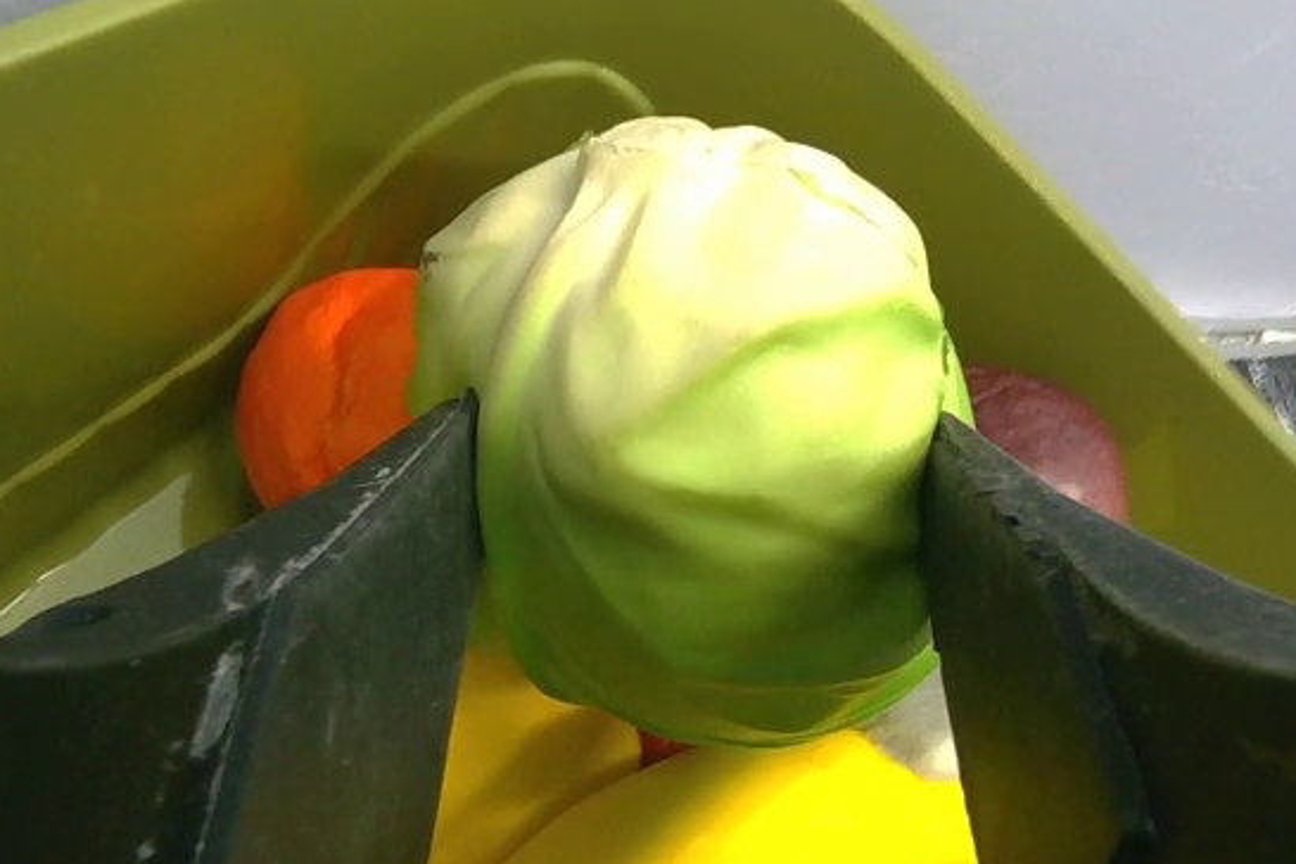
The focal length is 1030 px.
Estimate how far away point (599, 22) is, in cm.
19.6
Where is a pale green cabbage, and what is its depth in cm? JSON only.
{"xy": [680, 314], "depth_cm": 11.6}
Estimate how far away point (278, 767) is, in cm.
8.0
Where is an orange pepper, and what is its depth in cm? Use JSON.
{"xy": [331, 354], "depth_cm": 19.6}
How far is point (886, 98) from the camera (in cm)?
20.4
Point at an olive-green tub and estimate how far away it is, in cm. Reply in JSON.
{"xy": [32, 212], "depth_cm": 12.8}
